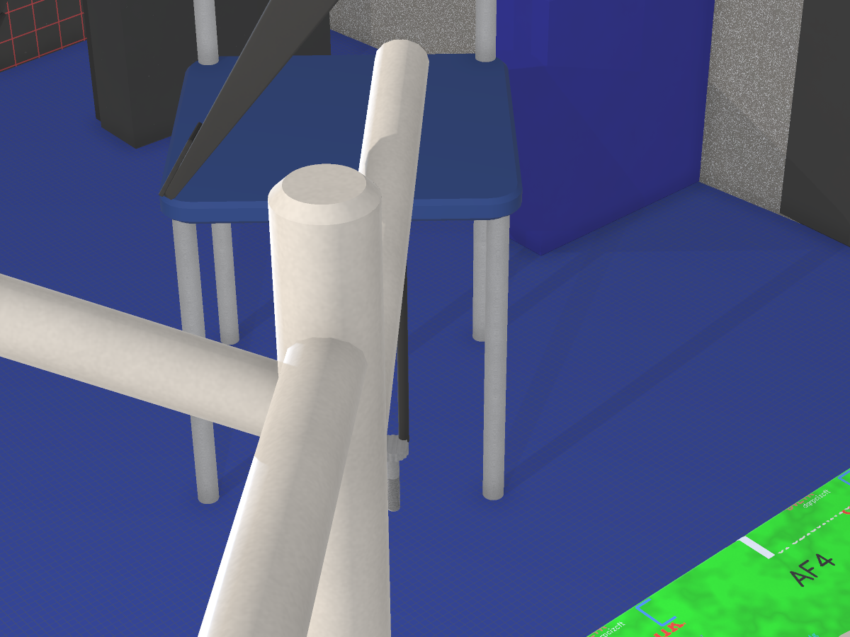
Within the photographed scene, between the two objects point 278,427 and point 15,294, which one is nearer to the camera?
point 278,427

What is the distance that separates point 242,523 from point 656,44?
9.153 feet

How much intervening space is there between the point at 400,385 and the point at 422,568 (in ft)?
6.424

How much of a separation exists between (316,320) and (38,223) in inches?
113.92

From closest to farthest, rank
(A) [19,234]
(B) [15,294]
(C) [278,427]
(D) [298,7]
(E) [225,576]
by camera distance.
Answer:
(E) [225,576], (C) [278,427], (B) [15,294], (D) [298,7], (A) [19,234]

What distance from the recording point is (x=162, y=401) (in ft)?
0.871

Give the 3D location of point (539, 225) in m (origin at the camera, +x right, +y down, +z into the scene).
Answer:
(0.183, -0.149, 2.942)

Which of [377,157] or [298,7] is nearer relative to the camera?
[377,157]

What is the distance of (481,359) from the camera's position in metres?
2.725

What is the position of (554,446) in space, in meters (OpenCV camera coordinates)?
(0.179, 0.177, 2.546)

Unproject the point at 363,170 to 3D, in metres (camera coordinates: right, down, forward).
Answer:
(-0.011, -0.027, 0.339)

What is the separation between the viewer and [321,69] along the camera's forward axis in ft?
8.196

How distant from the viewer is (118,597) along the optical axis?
229.1cm

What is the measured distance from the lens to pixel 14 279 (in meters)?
0.265

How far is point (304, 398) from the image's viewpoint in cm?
23.9

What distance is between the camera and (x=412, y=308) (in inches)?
112.01

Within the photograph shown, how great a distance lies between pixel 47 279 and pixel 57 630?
0.825 metres

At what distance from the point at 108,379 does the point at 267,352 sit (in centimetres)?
248.8

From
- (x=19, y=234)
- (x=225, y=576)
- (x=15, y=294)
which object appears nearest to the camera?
(x=225, y=576)

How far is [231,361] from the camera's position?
10.45 inches

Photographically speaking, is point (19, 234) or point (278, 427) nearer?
point (278, 427)

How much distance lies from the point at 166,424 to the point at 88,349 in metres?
2.359

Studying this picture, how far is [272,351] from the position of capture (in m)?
2.747
